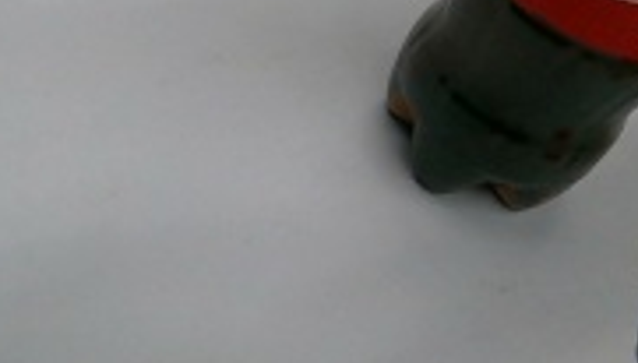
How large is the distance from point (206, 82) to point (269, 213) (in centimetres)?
4.7

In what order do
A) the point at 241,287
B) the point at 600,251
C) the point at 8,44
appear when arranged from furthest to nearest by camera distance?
the point at 600,251
the point at 8,44
the point at 241,287

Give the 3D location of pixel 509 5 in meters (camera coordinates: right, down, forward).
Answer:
(0.042, -0.039, 0.180)

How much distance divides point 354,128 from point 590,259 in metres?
0.078

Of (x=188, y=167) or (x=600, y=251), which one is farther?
(x=600, y=251)

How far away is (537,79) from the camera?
0.614 feet

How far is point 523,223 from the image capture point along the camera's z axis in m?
0.232

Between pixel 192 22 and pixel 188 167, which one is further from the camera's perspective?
pixel 192 22

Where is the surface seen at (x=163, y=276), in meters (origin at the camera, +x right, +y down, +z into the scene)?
(-0.038, 0.023, 0.184)

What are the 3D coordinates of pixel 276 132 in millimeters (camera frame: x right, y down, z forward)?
(-13, -14, 223)

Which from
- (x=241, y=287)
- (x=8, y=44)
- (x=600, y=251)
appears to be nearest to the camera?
(x=241, y=287)

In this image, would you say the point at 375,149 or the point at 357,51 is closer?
the point at 375,149

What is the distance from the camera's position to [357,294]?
0.199 meters

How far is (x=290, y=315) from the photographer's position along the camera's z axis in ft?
0.621

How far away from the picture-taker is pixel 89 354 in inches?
6.56

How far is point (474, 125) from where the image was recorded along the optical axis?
20.3 cm

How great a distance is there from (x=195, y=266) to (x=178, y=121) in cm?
4.6

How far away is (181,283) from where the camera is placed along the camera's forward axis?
7.26 inches

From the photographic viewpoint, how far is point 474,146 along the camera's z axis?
0.678 feet

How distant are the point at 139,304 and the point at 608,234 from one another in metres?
0.143

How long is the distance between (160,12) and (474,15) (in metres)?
0.099

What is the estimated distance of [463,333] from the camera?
20.3 cm

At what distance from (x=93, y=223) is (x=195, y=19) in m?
0.083
